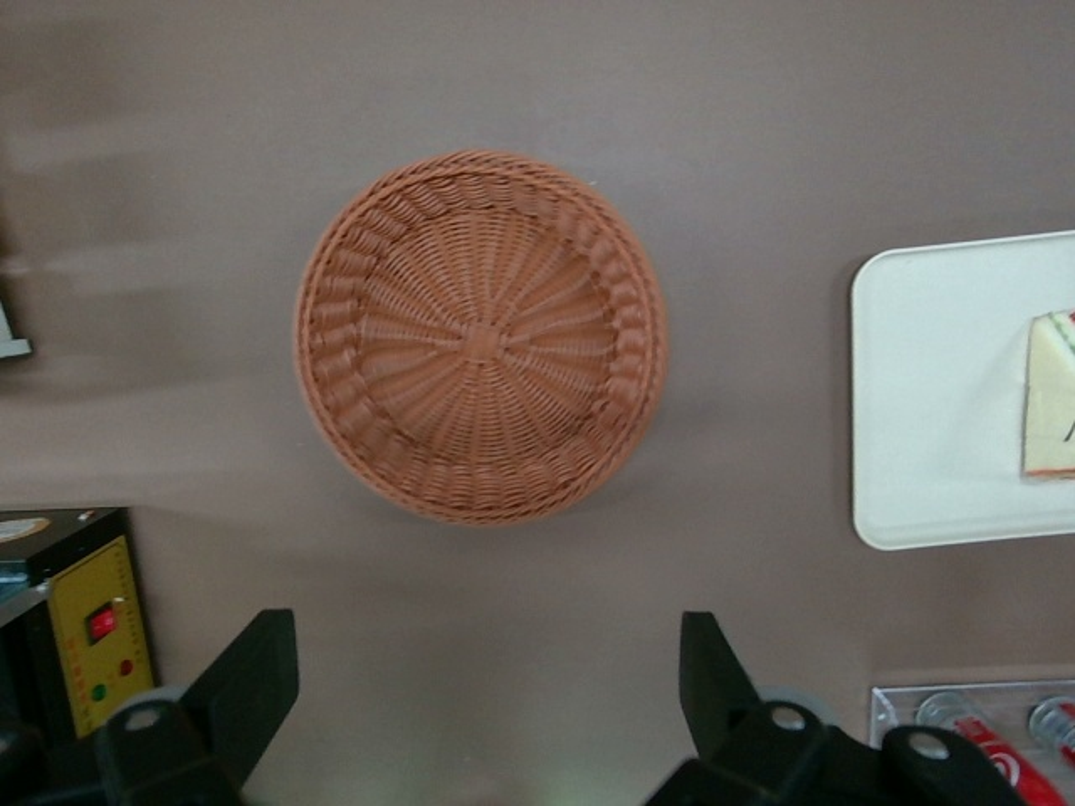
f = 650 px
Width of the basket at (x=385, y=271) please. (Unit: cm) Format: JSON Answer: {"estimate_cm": 29}
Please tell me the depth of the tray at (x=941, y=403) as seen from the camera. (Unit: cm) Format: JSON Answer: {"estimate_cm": 56}
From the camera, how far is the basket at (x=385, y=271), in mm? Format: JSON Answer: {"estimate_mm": 539}
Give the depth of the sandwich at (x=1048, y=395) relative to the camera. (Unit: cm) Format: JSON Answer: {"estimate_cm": 56}
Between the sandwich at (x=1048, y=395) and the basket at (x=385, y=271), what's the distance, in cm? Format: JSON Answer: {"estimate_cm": 58}
